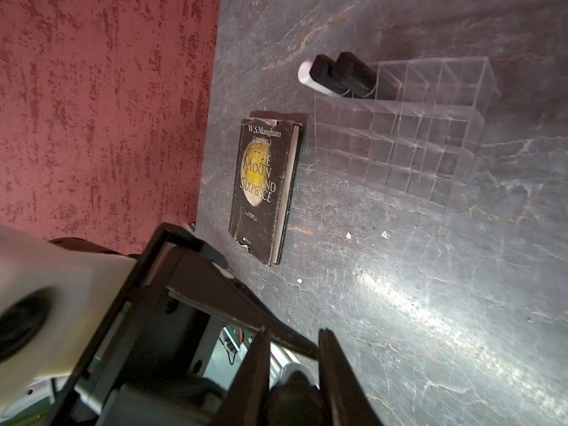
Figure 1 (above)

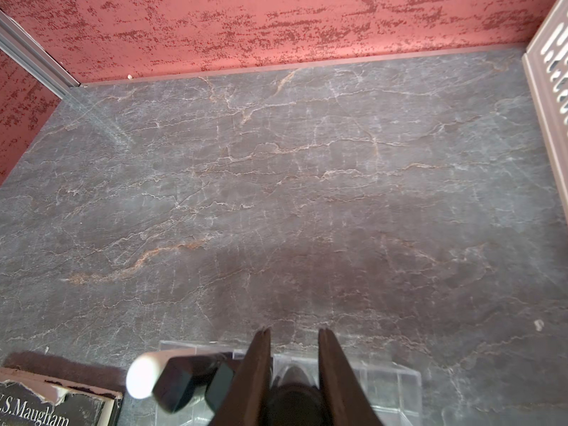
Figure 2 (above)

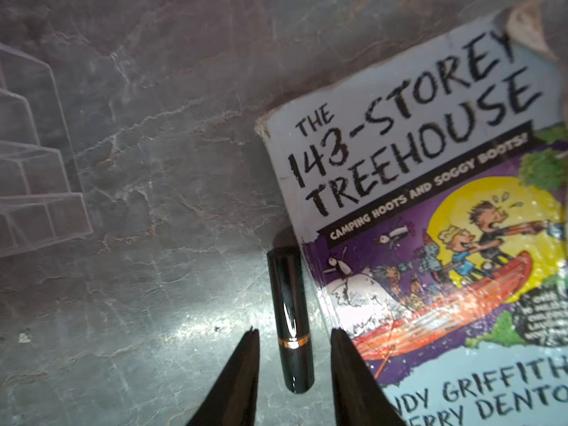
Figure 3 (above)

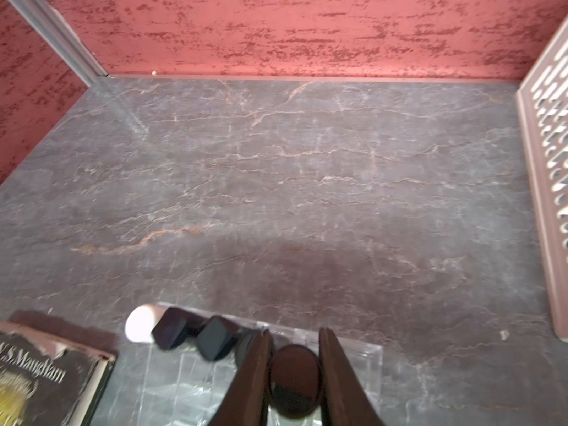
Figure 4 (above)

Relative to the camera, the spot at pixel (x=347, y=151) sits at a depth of 284 mm.
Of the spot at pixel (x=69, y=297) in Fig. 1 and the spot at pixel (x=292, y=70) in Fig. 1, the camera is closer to the spot at pixel (x=69, y=297) in Fig. 1.
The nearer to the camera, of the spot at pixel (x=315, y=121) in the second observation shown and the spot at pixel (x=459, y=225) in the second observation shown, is the spot at pixel (x=459, y=225) in the second observation shown.
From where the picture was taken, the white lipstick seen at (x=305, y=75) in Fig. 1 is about 216 mm away.
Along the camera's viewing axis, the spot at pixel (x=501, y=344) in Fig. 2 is 165 mm out.
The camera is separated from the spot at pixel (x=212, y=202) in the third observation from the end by 272 mm.
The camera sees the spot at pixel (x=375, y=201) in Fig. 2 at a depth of 228 mm.
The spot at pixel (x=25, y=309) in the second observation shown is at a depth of 271 mm.
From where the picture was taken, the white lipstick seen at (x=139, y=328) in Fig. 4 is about 137 mm away.
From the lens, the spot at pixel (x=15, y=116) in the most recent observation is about 430 mm away.
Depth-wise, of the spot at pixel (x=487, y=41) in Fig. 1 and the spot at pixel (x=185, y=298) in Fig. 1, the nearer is the spot at pixel (x=185, y=298) in Fig. 1.
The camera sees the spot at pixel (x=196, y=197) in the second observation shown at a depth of 280 mm.
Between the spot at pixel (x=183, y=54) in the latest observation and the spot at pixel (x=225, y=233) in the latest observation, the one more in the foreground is the spot at pixel (x=225, y=233) in the latest observation.
